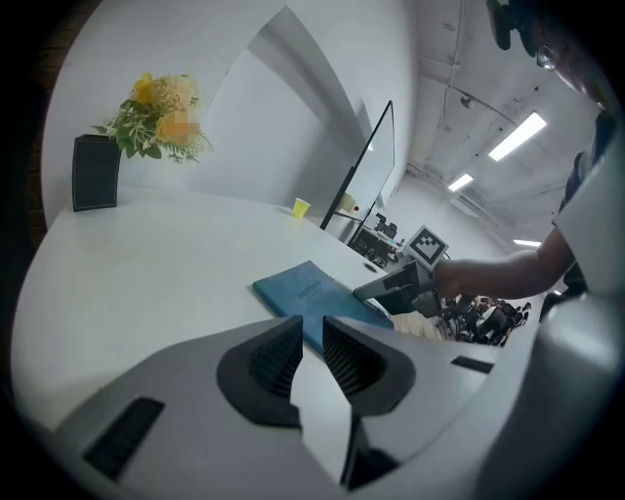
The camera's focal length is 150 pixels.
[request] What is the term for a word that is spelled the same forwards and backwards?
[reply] Such a word is called a palindrome.
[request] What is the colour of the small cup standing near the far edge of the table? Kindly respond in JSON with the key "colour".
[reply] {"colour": "yellow"}
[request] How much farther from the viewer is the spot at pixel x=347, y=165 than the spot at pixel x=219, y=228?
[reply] My estimate is 108.1 cm.
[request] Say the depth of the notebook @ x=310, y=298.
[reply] The camera is 21.7 cm from the notebook @ x=310, y=298.
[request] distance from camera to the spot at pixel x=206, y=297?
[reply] Close to 14.2 cm.
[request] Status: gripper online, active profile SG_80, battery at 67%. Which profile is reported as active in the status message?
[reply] The active profile is SG_80.
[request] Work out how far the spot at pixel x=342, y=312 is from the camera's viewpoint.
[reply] About 22.1 cm.
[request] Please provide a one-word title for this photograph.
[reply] Workspace
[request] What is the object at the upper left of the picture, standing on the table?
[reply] It is a flower arrangement in a black vase.
